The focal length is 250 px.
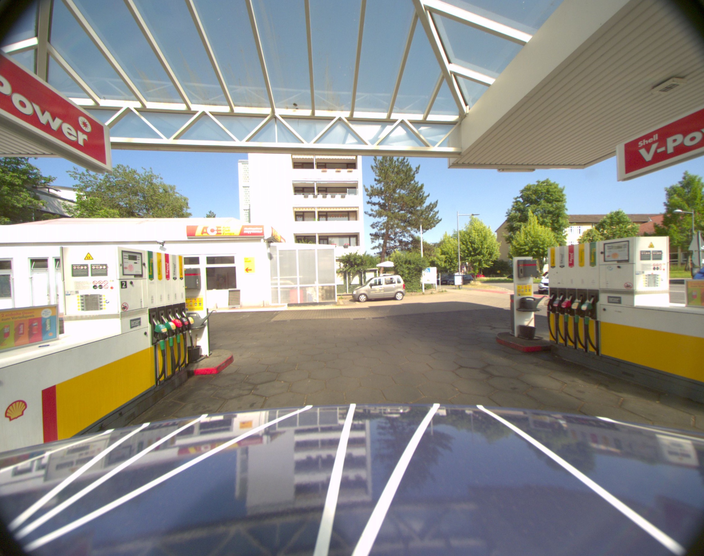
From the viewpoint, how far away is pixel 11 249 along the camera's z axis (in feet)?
38.7

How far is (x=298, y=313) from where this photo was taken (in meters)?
11.9

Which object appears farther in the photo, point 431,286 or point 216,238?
point 431,286

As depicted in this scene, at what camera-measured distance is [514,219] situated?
181ft

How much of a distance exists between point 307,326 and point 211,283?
11.8 metres

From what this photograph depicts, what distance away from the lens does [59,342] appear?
8.11 feet

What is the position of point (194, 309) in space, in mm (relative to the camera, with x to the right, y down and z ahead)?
(-2890, 525, 4486)

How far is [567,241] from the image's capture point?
171ft

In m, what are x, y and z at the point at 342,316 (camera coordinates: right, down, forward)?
(-0.45, 1.57, 10.70)

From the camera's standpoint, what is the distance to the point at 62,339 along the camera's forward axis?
248cm

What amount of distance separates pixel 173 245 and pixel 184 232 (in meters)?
0.88

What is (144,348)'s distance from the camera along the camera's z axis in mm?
2989

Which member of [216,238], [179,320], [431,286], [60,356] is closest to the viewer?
[60,356]

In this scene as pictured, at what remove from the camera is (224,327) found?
8.88 metres

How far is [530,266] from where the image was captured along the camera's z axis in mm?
5185

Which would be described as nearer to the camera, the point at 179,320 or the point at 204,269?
the point at 179,320

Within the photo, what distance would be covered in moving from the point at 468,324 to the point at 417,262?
35.1ft

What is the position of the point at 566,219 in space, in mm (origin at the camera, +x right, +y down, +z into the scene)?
(43927, -12609, 50829)

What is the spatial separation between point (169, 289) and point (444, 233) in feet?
181

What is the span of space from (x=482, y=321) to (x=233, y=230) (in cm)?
1198

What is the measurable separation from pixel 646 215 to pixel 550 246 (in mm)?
65079

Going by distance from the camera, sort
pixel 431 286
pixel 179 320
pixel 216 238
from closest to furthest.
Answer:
1. pixel 179 320
2. pixel 216 238
3. pixel 431 286
